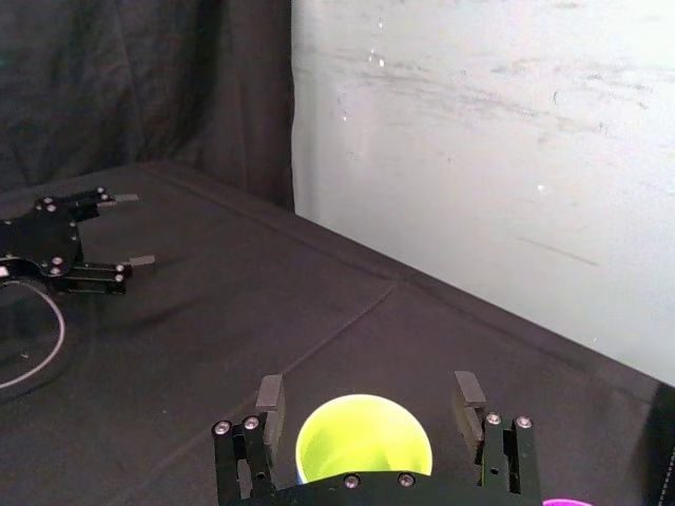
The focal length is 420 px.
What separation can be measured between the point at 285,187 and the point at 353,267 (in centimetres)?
39.7

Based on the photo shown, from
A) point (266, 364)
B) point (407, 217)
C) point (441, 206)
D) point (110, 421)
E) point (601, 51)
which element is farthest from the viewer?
point (407, 217)

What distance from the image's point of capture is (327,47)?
2.596ft

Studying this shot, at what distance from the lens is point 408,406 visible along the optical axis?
1.078 feet

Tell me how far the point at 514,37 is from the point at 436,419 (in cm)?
51.8

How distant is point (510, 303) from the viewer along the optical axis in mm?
723

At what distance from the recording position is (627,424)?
318mm

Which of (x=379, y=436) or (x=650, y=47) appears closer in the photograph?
(x=379, y=436)

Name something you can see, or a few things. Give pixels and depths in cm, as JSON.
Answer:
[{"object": "yellow-green cup", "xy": [363, 446], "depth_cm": 23.3}]

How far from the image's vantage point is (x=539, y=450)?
0.978 feet

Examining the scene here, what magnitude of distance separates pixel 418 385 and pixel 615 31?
0.477 meters

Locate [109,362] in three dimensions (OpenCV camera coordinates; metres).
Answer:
(-0.202, 0.089, 0.357)

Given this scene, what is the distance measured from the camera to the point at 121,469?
0.277 metres

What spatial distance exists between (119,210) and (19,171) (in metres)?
0.204

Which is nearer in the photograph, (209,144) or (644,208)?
(644,208)

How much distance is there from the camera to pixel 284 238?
1.799 ft

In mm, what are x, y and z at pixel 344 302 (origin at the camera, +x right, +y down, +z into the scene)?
(3, 45, 439)

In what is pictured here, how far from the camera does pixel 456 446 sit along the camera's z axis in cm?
29.9
